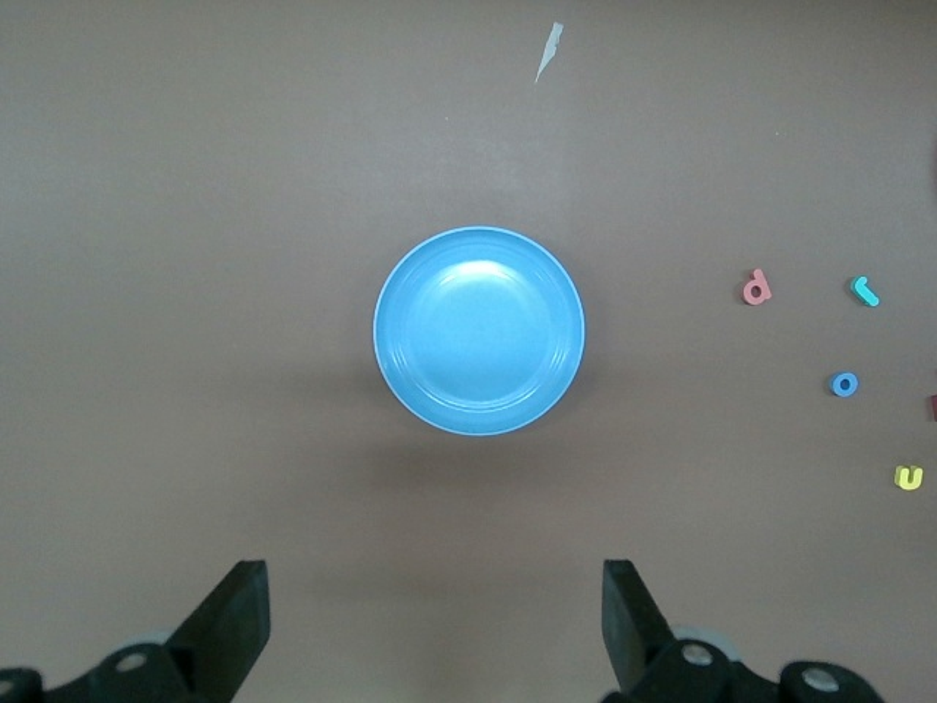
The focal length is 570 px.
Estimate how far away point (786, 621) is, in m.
0.618
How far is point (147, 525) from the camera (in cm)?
58.7
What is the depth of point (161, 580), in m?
0.597
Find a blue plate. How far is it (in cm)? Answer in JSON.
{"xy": [479, 321], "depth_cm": 55.1}
